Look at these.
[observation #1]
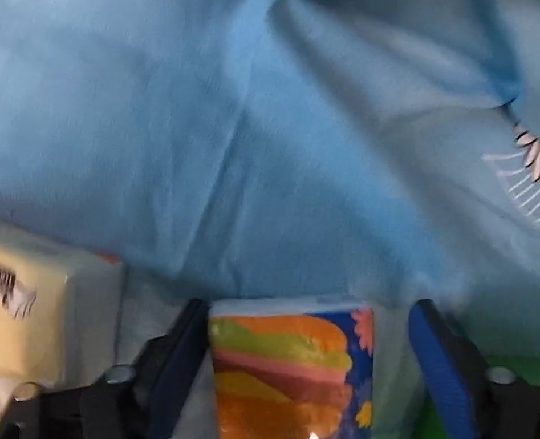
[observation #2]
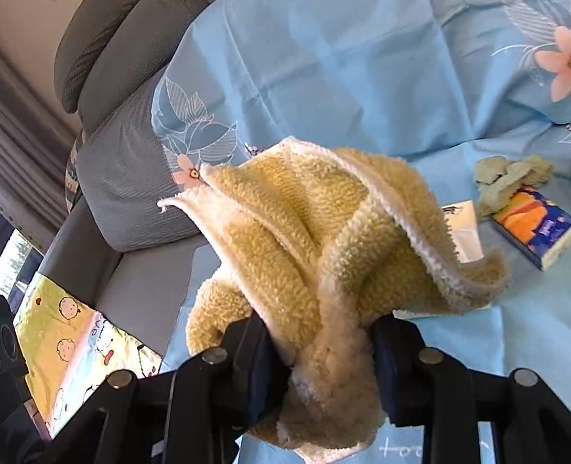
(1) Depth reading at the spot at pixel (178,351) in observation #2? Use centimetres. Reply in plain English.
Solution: Looks like 45.1 centimeters.
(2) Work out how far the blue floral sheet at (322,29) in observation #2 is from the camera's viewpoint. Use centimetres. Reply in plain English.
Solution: Close to 32.5 centimeters.
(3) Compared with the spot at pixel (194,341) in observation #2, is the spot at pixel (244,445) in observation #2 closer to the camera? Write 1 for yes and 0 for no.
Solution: 0
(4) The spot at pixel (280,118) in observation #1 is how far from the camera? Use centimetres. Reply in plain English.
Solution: The spot at pixel (280,118) in observation #1 sits about 12.4 centimeters away.
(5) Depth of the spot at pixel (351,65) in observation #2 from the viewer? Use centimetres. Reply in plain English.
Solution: It's 33.6 centimeters away.
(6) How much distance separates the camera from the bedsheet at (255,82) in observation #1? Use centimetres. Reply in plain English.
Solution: The camera is 12.2 centimeters from the bedsheet at (255,82) in observation #1.
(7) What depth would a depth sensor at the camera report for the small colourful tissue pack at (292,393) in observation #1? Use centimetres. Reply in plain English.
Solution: 9.9 centimeters or so.
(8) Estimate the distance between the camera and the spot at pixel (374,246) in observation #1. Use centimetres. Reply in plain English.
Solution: About 12.6 centimeters.
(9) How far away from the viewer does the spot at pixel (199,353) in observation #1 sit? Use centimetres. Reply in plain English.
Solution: 10.3 centimeters, roughly.
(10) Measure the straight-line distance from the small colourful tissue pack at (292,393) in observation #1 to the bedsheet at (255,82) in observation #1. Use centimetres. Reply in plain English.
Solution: roughly 10.7 centimeters
